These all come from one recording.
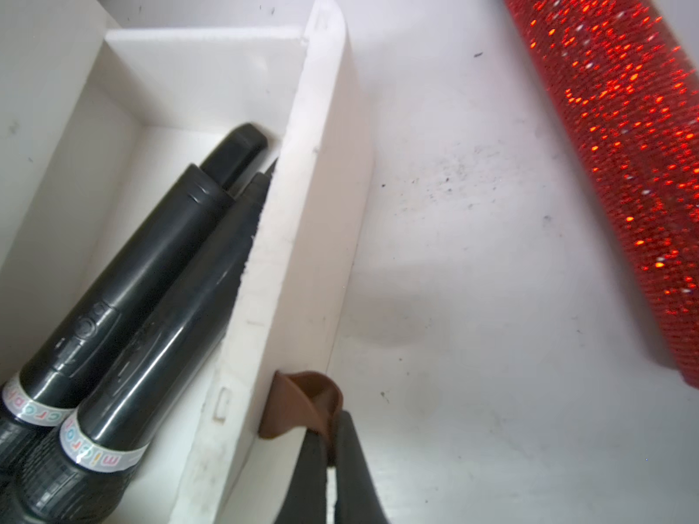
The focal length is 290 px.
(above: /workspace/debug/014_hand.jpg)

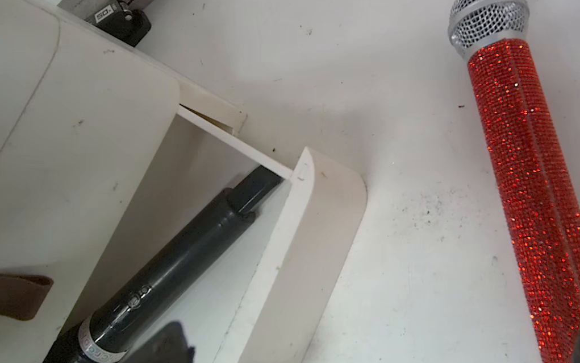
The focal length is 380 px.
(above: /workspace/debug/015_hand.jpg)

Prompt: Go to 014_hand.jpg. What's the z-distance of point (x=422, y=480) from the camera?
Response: around 13.4 centimetres

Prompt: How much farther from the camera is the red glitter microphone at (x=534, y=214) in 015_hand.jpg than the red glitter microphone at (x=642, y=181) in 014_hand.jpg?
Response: 6.7 centimetres

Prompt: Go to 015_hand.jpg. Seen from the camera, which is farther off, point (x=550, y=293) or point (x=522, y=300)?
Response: point (x=522, y=300)

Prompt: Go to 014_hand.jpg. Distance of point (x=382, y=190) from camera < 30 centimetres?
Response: yes

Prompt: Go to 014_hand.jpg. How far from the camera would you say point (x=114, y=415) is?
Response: around 12.4 centimetres

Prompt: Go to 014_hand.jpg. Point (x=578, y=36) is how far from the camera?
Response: around 12.6 centimetres

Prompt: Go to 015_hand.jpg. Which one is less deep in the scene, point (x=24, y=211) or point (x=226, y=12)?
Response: point (x=24, y=211)

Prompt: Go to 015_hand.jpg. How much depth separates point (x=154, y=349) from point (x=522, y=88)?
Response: around 9.3 centimetres

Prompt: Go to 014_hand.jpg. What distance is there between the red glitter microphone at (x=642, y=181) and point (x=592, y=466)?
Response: around 10.4 centimetres

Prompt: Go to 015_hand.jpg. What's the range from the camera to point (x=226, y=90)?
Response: around 36.9 centimetres

